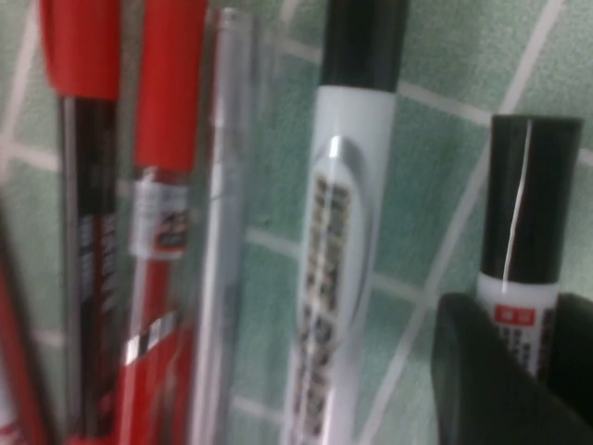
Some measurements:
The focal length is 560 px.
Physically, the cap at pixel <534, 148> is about 3 centimeters in length.
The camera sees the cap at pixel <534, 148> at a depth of 10 centimeters.
